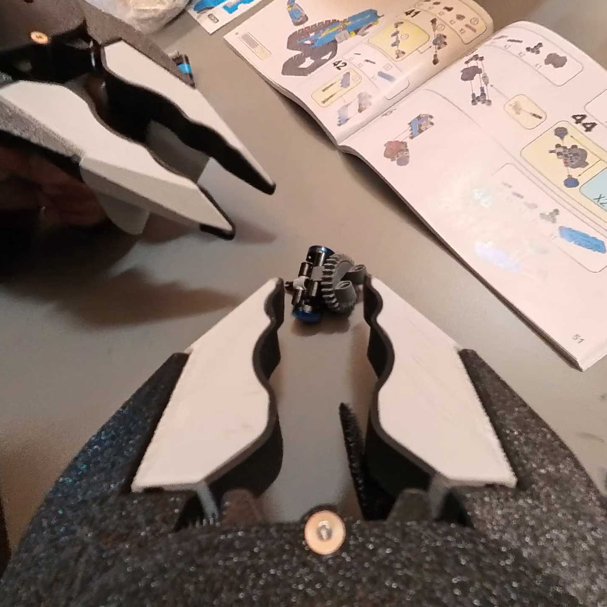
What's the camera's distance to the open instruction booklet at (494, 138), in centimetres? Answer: 18.0
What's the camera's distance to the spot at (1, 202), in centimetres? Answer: 23.5
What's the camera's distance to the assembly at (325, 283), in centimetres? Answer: 15.8
